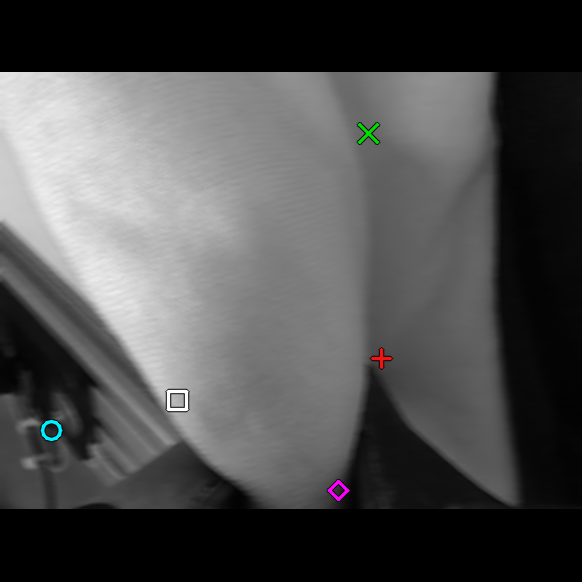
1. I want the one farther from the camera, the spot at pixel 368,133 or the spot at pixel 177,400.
I'd go with the spot at pixel 368,133.
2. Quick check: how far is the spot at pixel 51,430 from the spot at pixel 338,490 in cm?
Approximately 40.9 cm.
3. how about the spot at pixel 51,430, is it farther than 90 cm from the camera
no
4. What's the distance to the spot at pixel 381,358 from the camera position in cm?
I'd estimate 14.0 cm.
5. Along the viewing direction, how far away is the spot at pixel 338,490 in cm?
About 10.1 cm from the camera.
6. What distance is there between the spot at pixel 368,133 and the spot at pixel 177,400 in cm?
Roughly 5.9 cm in a straight line.
